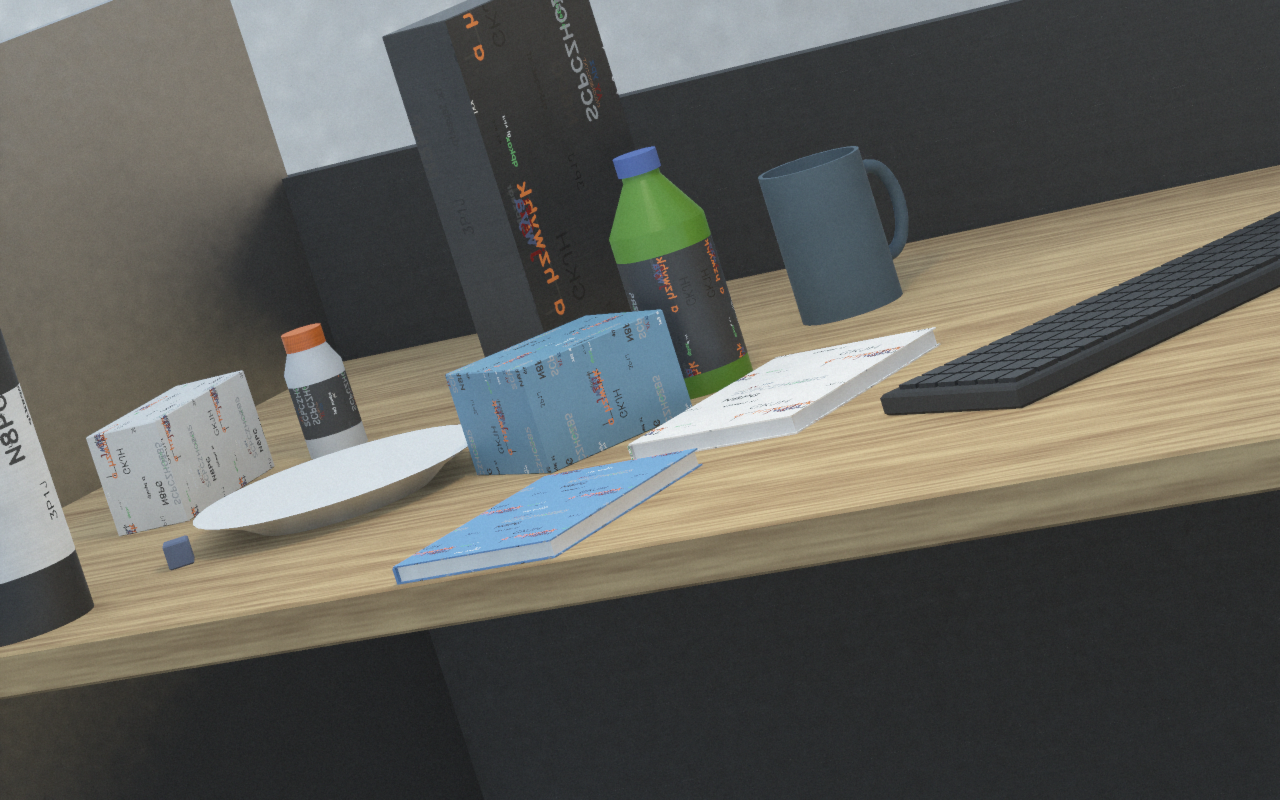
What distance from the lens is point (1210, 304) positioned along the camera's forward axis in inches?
107.47

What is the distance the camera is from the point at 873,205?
3154mm

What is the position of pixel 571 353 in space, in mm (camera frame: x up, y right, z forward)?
(30, -45, 2920)

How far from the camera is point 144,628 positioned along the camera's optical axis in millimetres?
2820

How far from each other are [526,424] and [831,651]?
2.284ft

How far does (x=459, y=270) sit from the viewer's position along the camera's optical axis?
320.6cm

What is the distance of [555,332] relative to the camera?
9.853 ft

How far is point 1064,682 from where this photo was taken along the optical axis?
3444 mm

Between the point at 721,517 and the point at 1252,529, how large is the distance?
2.701 ft

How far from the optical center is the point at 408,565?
2.70 metres

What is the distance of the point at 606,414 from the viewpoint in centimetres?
293.3

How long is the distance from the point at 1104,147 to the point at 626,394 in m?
0.52

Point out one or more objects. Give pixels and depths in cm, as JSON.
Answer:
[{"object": "plate", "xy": [337, 484], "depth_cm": 309.4}]

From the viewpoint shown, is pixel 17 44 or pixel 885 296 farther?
pixel 17 44

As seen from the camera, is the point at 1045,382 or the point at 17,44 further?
the point at 17,44

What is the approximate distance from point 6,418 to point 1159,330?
74.9 centimetres

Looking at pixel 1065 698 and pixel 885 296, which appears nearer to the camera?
pixel 885 296

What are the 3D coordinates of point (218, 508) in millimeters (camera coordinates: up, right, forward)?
(-74, -288, 3068)
